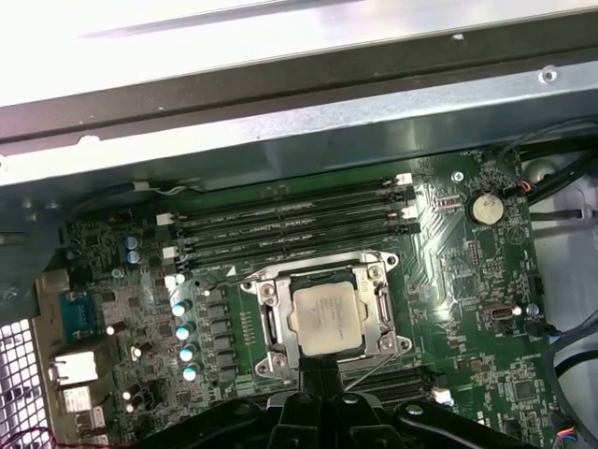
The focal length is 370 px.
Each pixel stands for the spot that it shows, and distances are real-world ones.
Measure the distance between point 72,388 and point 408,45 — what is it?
0.785 feet

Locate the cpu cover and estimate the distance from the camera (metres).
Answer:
[272,317], 0.235 metres

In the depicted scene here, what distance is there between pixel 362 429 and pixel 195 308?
0.164 m

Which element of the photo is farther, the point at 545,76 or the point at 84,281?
the point at 84,281

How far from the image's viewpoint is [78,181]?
0.154 metres

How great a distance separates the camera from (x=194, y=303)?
0.783 ft

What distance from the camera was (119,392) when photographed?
23.8 centimetres

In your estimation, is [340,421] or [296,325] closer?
[340,421]

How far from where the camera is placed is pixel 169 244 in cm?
22.8

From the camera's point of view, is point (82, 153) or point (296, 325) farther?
point (296, 325)

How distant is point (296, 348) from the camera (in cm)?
23.2

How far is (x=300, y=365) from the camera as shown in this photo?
14.4 cm

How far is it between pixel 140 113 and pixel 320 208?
15.9 cm

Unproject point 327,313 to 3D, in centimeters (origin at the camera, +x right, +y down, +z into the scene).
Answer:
(1.9, 5.3, 23.2)

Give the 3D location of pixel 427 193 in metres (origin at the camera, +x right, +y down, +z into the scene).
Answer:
(0.085, -0.023, 0.241)

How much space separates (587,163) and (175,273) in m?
0.279

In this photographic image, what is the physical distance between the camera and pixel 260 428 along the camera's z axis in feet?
0.353

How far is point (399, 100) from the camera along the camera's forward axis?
90 mm
